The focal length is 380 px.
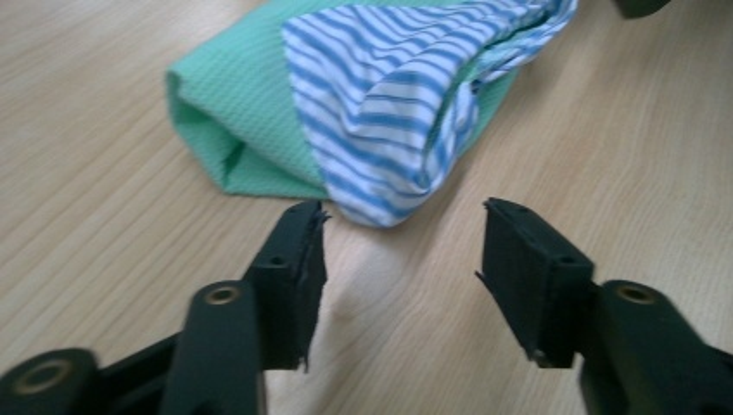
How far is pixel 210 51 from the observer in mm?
152

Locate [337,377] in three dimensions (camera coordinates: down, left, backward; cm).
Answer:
(5.7, 1.0, -12.6)

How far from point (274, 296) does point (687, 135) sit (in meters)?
0.198

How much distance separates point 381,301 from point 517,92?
0.403 feet

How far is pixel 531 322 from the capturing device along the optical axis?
0.075m

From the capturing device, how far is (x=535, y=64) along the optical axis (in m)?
0.192

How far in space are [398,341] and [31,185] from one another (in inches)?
6.64

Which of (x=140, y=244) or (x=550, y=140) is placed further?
(x=550, y=140)

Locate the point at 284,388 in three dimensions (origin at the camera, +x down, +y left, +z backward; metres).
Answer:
(0.060, 0.028, -0.125)

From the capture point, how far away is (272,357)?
7.6 centimetres

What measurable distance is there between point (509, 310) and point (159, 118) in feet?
0.569

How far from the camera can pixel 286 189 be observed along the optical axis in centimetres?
15.4

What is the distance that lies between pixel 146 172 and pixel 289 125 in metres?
0.069

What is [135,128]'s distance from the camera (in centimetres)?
17.5

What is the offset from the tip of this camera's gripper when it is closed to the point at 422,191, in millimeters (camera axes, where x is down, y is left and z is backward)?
(-13, -10, -18)

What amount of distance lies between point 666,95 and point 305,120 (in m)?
0.174

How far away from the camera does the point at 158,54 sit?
7.76 inches

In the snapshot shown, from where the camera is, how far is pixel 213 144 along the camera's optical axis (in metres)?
0.158

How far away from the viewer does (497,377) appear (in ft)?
0.413

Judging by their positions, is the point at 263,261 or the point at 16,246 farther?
the point at 16,246

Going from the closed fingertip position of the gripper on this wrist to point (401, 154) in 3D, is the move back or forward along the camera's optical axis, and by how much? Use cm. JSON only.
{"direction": "forward", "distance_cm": 2.2}

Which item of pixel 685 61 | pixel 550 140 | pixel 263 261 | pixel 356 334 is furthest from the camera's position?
pixel 685 61

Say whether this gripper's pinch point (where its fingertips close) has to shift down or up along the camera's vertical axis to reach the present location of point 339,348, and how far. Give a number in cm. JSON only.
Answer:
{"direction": "down", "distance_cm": 4.2}

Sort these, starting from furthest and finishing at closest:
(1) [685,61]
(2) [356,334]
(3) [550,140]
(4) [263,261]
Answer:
(1) [685,61] > (3) [550,140] > (2) [356,334] > (4) [263,261]

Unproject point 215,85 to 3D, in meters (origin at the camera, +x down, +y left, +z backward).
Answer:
(-0.048, 0.060, -0.148)

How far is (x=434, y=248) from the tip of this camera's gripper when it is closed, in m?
0.039
